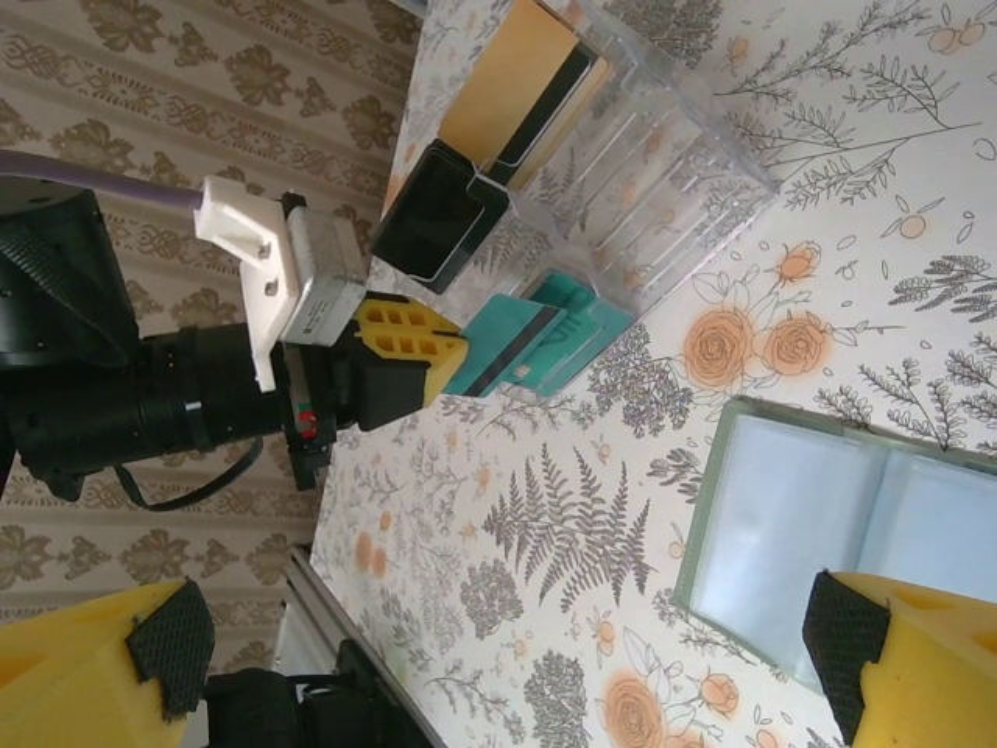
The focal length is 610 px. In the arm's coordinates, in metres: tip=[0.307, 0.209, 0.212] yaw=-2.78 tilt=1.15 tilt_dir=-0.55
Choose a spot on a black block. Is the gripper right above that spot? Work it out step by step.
Black block: pixel (438, 217)
Where the gripper would land: (988, 597)
Offset right in the picture: about -0.189 m
Offset up in the picture: about 0.218 m
Picture right, in the arm's axes = (cos(yaw), sin(yaw)) = (cos(-2.78), sin(-2.78)) = (-0.935, -0.354)
Picture up, in the arm's axes = (-sin(yaw), cos(yaw)) = (0.354, -0.935)
Move = offset right * picture right + offset up * picture up = -0.189 * (-0.935, -0.354) + 0.218 * (0.354, -0.935) = (0.254, -0.137) m
Target = tip + move = (0.307, 0.209) + (0.254, -0.137) = (0.561, 0.072) m
Distance to move = sqrt(0.254^2 + (-0.137)^2) = 0.289 m
Lined up (within 0.02 m)? 0.289 >= 0.02, so no
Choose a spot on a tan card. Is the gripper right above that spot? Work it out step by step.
Tan card: pixel (507, 77)
Where the gripper would land: (988, 597)
Offset right in the picture: about -0.108 m
Offset up in the picture: about 0.252 m
Picture right, in the arm's axes = (cos(yaw), sin(yaw)) = (cos(-2.78), sin(-2.78)) = (-0.935, -0.354)
Picture up, in the arm's axes = (-sin(yaw), cos(yaw)) = (0.354, -0.935)
Move = offset right * picture right + offset up * picture up = -0.108 * (-0.935, -0.354) + 0.252 * (0.354, -0.935) = (0.190, -0.197) m
Target = tip + move = (0.307, 0.209) + (0.190, -0.197) = (0.497, 0.012) m
Distance to move = sqrt(0.190^2 + (-0.197)^2) = 0.274 m
Lined up (within 0.02 m)? 0.274 >= 0.02, so no
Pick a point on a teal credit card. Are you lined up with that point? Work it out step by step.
Teal credit card: pixel (513, 346)
Where the gripper would land: (988, 597)
Offset right in the picture: about -0.173 m
Offset up in the picture: about 0.138 m
Picture right, in the arm's axes = (cos(yaw), sin(yaw)) = (cos(-2.78), sin(-2.78)) = (-0.935, -0.354)
Picture up, in the arm's axes = (-sin(yaw), cos(yaw)) = (0.354, -0.935)
Move = offset right * picture right + offset up * picture up = -0.173 * (-0.935, -0.354) + 0.138 * (0.354, -0.935) = (0.211, -0.068) m
Target = tip + move = (0.307, 0.209) + (0.211, -0.068) = (0.518, 0.141) m
Distance to move = sqrt(0.211^2 + (-0.068)^2) = 0.222 m
Lined up (within 0.02 m)? 0.222 >= 0.02, so no
